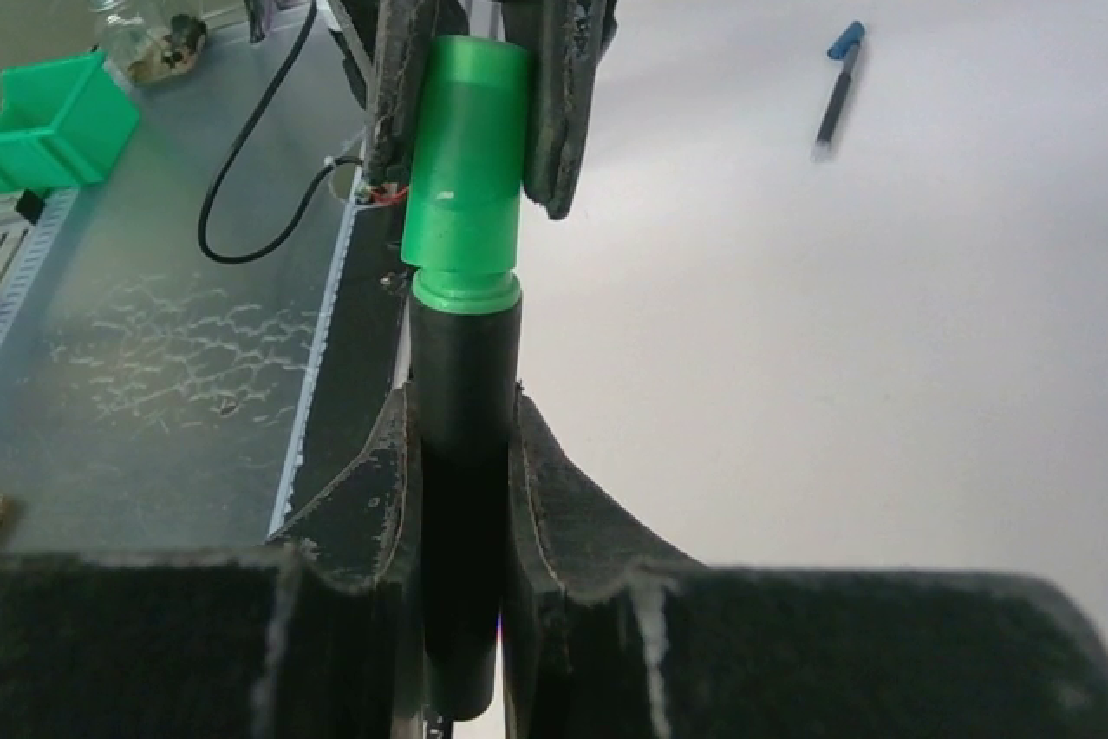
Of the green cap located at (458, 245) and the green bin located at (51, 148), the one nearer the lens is the green cap.
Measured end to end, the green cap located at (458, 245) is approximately 4 centimeters.
